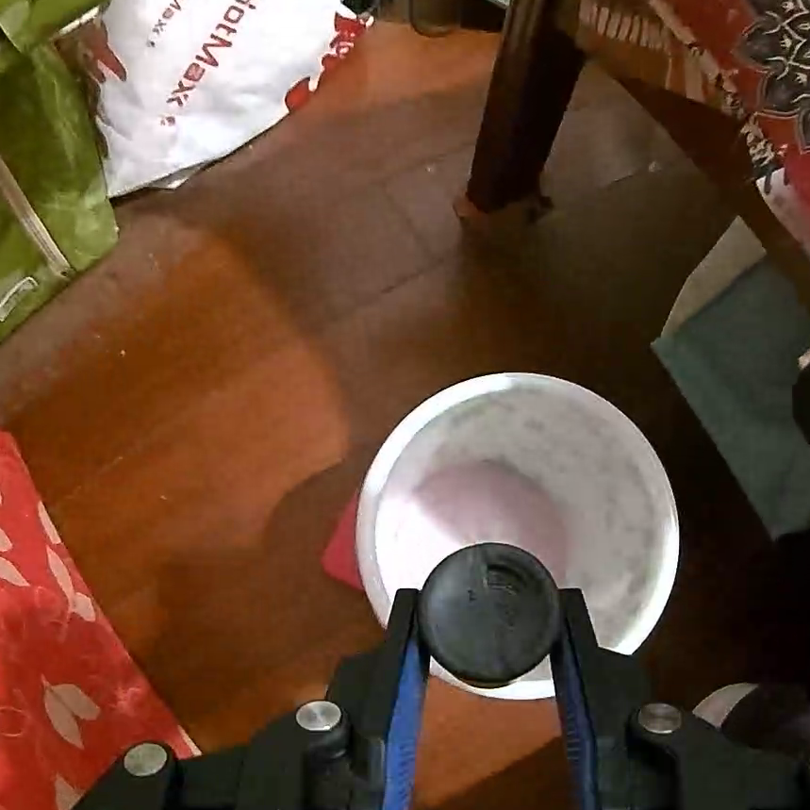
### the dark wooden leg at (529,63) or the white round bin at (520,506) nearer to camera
dark wooden leg

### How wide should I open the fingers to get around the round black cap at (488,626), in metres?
0.028

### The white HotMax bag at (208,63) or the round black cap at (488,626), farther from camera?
white HotMax bag

